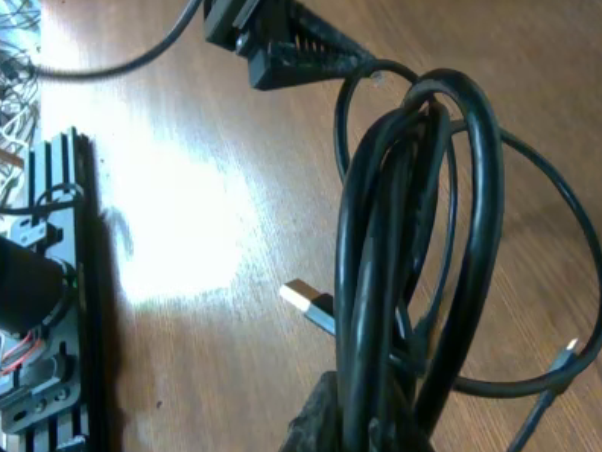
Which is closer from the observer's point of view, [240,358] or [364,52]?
[364,52]

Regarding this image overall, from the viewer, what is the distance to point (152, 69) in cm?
57.4

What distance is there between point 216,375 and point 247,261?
90mm

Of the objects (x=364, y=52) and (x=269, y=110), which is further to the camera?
(x=269, y=110)

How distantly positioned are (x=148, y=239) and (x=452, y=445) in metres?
0.31

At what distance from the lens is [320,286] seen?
0.37 m

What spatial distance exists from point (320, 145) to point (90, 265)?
8.95 inches

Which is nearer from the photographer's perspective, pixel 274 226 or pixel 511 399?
pixel 511 399

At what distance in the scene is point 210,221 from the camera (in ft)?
1.45

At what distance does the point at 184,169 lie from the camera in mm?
483

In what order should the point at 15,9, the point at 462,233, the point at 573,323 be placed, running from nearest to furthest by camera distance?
1. the point at 573,323
2. the point at 462,233
3. the point at 15,9

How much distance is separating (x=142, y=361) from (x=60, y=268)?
10.2cm

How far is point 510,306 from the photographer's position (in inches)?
12.16

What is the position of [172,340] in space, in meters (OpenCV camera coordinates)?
(-0.098, 0.089, 0.402)

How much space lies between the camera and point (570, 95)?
35.8cm

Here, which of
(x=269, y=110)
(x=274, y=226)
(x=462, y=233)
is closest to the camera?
(x=462, y=233)

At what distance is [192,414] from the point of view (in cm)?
36.7

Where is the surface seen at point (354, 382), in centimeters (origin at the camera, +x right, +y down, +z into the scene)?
(0.9, 2.5, 7.9)

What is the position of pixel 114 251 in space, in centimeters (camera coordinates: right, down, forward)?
(-16.6, 2.3, 46.9)

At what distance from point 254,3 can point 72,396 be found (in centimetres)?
30.7

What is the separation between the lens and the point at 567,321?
0.29 metres

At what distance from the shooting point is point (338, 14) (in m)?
0.50

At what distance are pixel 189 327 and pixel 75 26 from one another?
0.49 metres
